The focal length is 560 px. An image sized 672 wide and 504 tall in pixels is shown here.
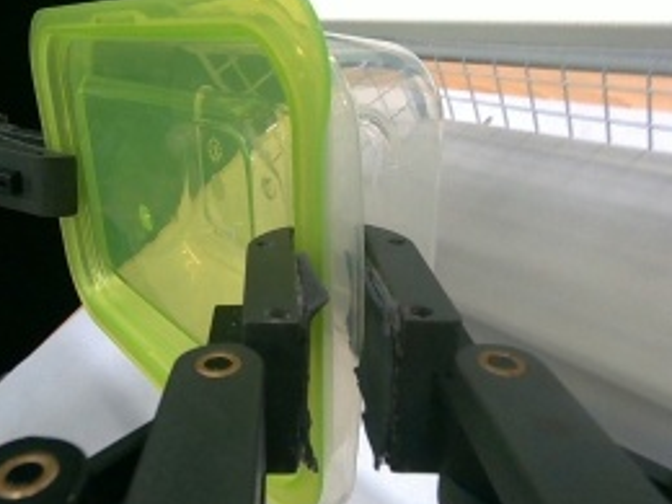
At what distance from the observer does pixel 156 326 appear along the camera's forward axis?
21.7cm

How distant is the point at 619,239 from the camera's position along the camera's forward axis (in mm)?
344

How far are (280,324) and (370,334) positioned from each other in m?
0.02

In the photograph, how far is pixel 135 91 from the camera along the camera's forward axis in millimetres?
186

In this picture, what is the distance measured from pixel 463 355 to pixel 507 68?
15.90 inches

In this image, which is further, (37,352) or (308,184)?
(37,352)

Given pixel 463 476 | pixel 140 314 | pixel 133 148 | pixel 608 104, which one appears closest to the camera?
pixel 463 476

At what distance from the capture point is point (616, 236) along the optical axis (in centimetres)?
34.6

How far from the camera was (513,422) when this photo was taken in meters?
0.06

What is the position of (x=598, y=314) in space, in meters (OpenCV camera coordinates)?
(0.140, 0.033, 0.319)

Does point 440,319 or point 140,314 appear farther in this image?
point 140,314

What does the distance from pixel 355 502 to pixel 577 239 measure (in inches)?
7.96

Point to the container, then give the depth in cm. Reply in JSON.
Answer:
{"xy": [184, 151], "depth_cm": 18.2}

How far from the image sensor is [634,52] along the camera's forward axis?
37.7 cm

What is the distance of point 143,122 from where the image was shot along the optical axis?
18.9 cm

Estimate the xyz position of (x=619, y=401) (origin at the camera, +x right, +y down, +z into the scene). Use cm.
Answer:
(13.9, 7.4, 29.3)

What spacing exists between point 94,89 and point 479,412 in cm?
18.9

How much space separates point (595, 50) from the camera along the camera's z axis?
0.39m
